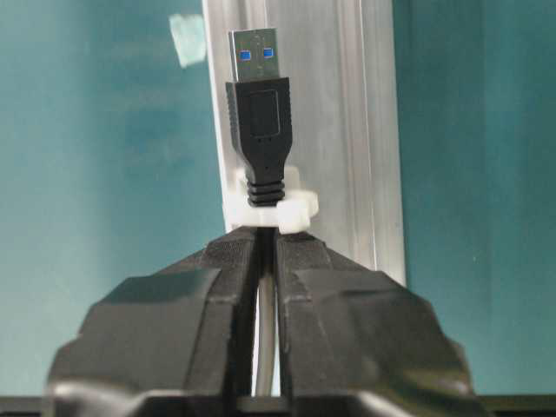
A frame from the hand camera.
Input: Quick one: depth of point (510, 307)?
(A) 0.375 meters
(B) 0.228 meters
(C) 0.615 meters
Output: B
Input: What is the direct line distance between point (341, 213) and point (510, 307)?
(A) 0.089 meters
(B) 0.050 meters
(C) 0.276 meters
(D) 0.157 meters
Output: A
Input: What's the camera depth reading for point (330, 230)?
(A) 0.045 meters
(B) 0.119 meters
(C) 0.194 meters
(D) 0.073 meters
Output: C
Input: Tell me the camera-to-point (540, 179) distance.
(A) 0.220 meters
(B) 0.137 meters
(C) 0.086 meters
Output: A
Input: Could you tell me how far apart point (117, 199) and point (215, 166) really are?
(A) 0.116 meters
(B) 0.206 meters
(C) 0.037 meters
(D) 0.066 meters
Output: C
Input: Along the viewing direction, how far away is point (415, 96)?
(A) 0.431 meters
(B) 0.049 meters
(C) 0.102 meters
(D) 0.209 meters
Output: D
